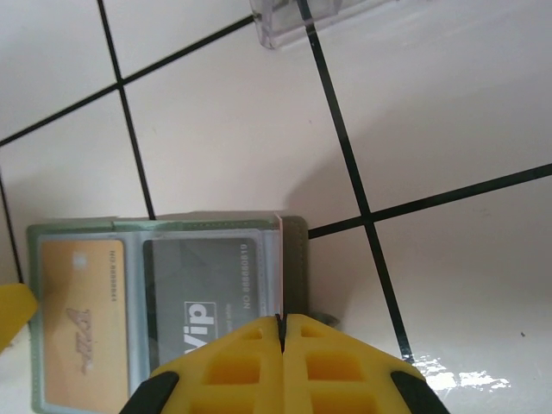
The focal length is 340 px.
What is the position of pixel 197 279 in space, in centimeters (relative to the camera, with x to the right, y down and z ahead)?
(-3.4, 3.0, 14.9)

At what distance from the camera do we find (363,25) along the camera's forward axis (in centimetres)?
13.7

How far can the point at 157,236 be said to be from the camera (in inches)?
6.23

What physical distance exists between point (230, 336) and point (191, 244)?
0.079m

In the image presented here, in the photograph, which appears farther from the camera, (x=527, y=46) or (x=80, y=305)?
(x=80, y=305)

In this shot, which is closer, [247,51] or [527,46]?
[527,46]

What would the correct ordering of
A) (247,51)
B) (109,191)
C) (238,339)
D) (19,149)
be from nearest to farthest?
1. (238,339)
2. (247,51)
3. (109,191)
4. (19,149)

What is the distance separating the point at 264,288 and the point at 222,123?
0.250 ft

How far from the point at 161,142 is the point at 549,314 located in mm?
174

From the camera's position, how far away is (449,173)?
0.418ft

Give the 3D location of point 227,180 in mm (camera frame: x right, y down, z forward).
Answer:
(-22, -14, 156)

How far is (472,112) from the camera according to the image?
0.125 m

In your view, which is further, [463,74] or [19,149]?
[19,149]

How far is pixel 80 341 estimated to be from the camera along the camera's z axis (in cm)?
17.2

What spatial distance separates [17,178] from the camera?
0.199m

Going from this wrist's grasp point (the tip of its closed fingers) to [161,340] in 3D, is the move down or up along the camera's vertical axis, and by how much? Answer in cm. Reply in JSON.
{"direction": "down", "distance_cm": 2.5}

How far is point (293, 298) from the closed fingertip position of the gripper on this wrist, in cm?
4.8

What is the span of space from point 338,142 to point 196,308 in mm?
94

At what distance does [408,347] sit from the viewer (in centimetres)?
13.2

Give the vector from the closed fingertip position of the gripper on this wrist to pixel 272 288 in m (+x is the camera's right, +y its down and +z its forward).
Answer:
(-0.004, -0.003, 0.046)

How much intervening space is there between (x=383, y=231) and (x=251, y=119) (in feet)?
0.245

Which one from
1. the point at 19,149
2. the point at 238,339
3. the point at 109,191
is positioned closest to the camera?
the point at 238,339

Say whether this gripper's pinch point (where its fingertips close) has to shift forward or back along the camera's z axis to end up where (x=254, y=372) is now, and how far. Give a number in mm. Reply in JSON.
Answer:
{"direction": "back", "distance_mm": 22}

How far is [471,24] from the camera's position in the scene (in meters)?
0.125

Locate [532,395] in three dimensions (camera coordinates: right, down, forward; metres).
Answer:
(0.091, 0.065, 0.120)

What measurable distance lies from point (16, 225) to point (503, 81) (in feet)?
0.832

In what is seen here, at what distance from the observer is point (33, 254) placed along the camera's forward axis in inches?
7.27
